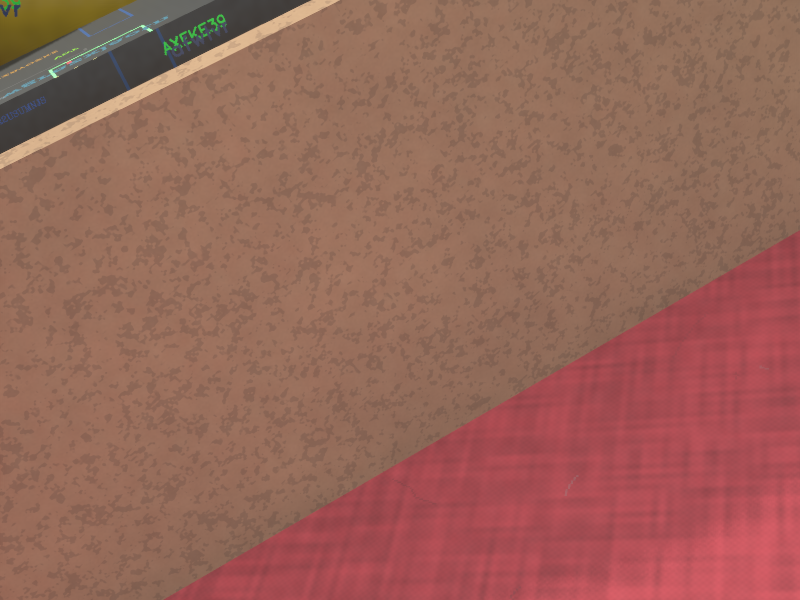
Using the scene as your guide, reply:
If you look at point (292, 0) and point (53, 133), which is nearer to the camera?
point (53, 133)

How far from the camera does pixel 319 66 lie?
10.28 inches

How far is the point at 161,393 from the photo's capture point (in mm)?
282

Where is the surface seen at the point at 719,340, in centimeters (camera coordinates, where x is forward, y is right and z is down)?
(32.2, 8.2, 1.0)

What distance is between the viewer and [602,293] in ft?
1.067

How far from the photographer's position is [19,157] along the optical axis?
244 millimetres

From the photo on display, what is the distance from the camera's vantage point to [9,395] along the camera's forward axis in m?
0.266

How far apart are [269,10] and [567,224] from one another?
0.293 ft

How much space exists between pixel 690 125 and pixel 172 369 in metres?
0.140

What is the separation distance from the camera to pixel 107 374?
0.897 feet

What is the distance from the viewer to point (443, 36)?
0.886ft

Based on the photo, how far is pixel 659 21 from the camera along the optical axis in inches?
11.53

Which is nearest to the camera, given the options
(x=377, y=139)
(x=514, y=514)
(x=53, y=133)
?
(x=53, y=133)

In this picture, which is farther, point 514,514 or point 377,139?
point 514,514

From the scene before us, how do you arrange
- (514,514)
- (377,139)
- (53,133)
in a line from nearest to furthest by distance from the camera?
(53,133) → (377,139) → (514,514)

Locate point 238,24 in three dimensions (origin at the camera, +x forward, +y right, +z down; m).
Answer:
(0.302, -0.039, -0.066)

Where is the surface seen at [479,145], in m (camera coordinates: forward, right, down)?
(0.287, 0.018, -0.035)

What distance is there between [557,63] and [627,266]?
0.064 meters

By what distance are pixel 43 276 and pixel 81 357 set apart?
22mm

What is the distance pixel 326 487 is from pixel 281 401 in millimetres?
31

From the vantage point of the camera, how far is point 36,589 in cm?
29.2

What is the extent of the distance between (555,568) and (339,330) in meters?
0.073

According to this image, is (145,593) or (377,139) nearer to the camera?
(377,139)
